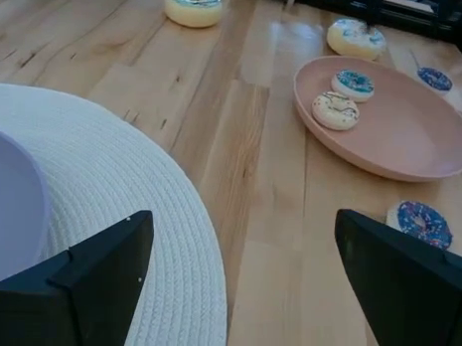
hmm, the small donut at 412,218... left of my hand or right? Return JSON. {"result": "right"}
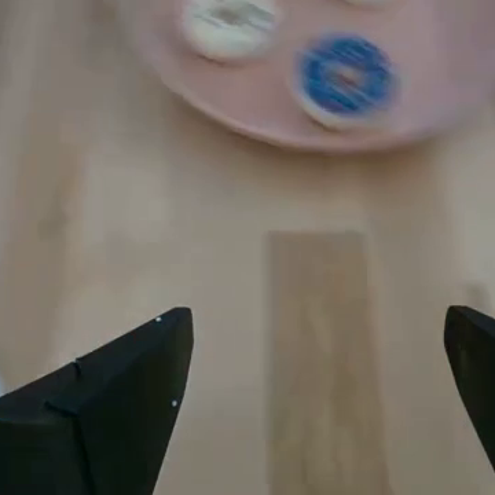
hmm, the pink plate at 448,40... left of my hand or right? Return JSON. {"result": "right"}
